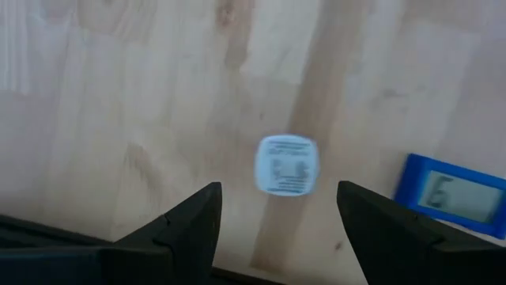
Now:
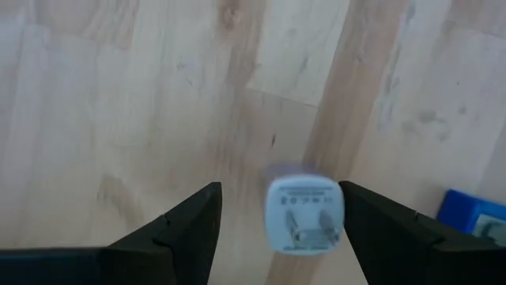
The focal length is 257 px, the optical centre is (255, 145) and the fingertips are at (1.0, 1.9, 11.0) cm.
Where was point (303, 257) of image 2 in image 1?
[288, 199]
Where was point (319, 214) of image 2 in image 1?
[299, 163]
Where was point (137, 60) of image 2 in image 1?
[155, 53]
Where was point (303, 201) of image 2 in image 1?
[286, 153]
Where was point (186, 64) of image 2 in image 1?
[192, 55]
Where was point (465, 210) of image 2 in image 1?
[421, 169]
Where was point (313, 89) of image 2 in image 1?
[293, 70]
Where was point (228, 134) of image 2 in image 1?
[225, 111]
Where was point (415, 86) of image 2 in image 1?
[378, 67]
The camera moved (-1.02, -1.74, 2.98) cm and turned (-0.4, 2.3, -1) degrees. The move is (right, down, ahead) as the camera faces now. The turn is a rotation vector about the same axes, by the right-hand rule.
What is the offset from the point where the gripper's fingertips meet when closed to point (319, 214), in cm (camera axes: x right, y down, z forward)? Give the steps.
In image 1: (299, 163)
Lens distortion: small
Corrected for the turn = (299, 163) rotated by (0.4, -2.3, 1) degrees = (288, 162)
Disparity in y = 162 − 214 = -52 px
Pixels from centre = 162 − 145 = 17 px
Depth = (focal length × move down − pixels from centre × move ahead) ÷ disparity = (257 × (-1.74) − 17 × 2.98) ÷ (-52) = (-447.18 − 50.66) ÷ (-52) = -497.84 ÷ (-52) = 9.6 cm
Right of the camera = (x − centre x) × depth ÷ focal length = (319 − 255) × 9.6 ÷ 257 = 2.4 cm
Down from the camera = (y − centre y) × depth ÷ focal length = (214 − 145) × 9.6 ÷ 257 = 2.6 cm
Offset = (right, down, depth) − fingertips = (2.4, 2.6, 9.6) − (1.0, 1.9, 11.0) = (1.4, 0.7, -1.4) cm
If I closed now, would that point be between the fingertips? yes
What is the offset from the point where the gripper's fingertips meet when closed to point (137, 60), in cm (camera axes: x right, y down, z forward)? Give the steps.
In image 1: (155, 53)
Lens distortion: small, but the point shifts too little to triangulate reliably
Depth by eye ≈ 11.7 cm
Right of the camera = (x − centre x) × depth ÷ focal length = (137 − 255) × 11.7 ÷ 257 = -5.4 cm
Down from the camera = (y − centre y) × depth ÷ focal length = (60 − 145) × 11.7 ÷ 257 = -3.9 cm
Offset = (right, down, depth) − fingertips = (-5.4, -3.9, 11.7) − (1.0, 1.9, 11.0) = (-6.4, -5.8, 0.7) cm
If I closed now, would that point be between the fingertips? no
